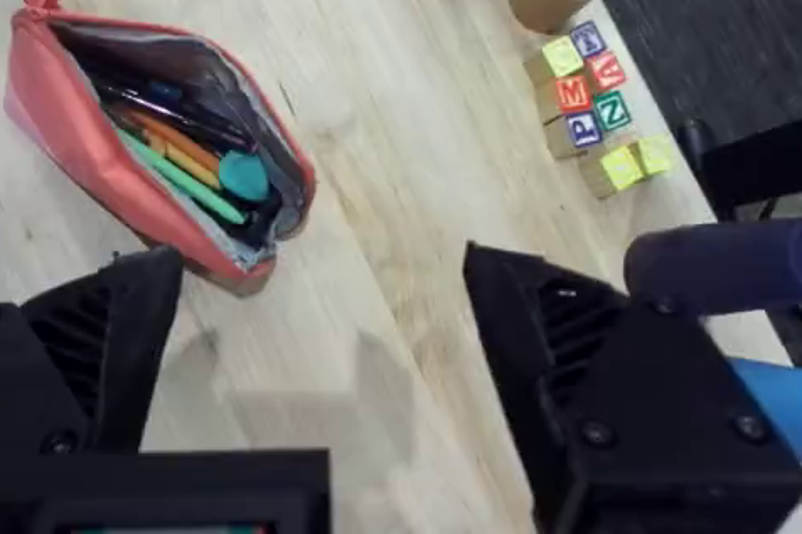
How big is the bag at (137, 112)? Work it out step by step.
Actual size ≈ 21.8 cm
Edge pixels: (12, 26), (303, 225)
Apparent size = √((303 − 12)² + (225 − 26)²) = 353 px
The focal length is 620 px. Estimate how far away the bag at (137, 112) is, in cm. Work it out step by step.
Distance from the camera = focal length × actual size ÷ apparent size = 620 × 21.8 ÷ 353 = 38.3 cm
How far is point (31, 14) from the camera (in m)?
0.363
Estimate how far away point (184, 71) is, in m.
0.404
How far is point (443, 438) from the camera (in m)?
0.466
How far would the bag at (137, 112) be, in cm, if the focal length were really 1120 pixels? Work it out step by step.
Distance from the camera = focal length × actual size ÷ apparent size = 1120 × 21.8 ÷ 353 = 69.2 cm
